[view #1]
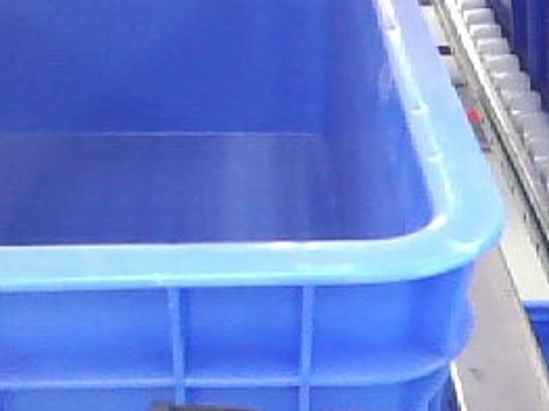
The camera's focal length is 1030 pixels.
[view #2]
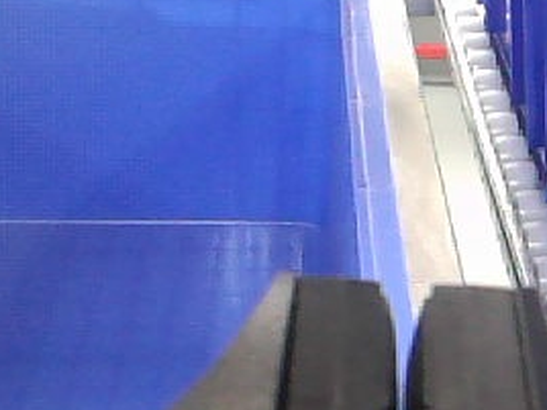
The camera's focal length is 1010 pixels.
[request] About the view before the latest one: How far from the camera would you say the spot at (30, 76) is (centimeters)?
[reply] 59.7 centimetres
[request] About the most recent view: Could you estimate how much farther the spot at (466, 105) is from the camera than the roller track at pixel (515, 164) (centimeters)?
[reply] 10.8 centimetres
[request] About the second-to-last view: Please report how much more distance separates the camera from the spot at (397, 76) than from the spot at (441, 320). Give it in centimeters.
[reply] 8.2 centimetres
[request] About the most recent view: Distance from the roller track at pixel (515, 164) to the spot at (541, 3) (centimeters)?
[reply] 13.1 centimetres
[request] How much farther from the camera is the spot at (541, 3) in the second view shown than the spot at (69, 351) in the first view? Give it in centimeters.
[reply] 41.6 centimetres
